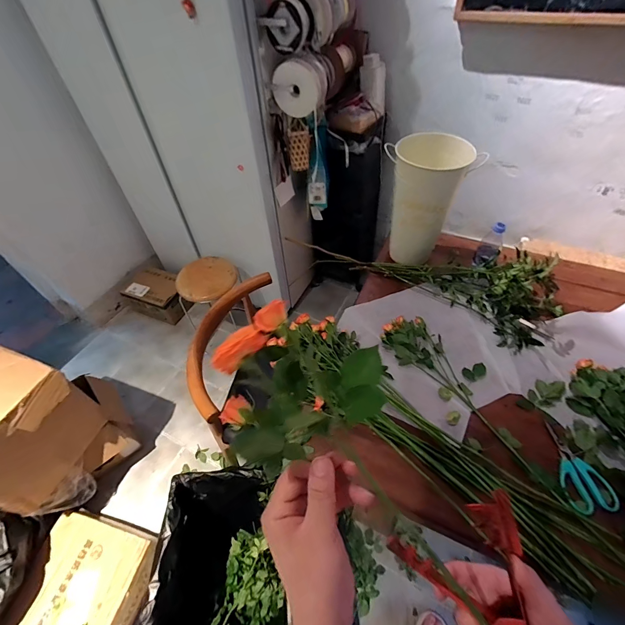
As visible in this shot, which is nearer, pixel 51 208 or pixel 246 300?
pixel 246 300

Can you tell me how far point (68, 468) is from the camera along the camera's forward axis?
3.534 ft

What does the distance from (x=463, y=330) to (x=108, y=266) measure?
194.3 centimetres

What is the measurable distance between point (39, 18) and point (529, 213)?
219.5 centimetres

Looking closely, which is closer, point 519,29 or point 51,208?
point 519,29

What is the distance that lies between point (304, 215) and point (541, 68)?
1.05 meters

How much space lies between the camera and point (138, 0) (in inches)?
37.89

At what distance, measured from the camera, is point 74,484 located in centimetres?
117.0

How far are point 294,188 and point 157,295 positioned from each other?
0.99 metres

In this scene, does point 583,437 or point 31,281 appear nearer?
point 583,437

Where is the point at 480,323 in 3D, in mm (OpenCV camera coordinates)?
(460, 31, 884)

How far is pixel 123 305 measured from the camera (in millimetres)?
1978

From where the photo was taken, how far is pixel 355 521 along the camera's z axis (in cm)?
122.7

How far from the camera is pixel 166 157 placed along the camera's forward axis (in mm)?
1411

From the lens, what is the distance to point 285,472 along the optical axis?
0.27 meters

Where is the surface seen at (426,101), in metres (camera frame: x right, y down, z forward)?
(0.501, -0.931, 1.425)

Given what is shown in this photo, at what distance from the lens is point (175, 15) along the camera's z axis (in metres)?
0.95

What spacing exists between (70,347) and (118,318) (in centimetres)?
29.5

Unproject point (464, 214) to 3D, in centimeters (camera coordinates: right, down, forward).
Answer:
(80.8, -51.9, 171.9)

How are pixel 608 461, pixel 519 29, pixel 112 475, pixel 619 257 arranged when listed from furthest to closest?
1. pixel 619 257
2. pixel 112 475
3. pixel 519 29
4. pixel 608 461

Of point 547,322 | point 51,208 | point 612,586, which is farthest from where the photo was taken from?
point 51,208

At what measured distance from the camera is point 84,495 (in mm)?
1202

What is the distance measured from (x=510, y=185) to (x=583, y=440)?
120.6 cm
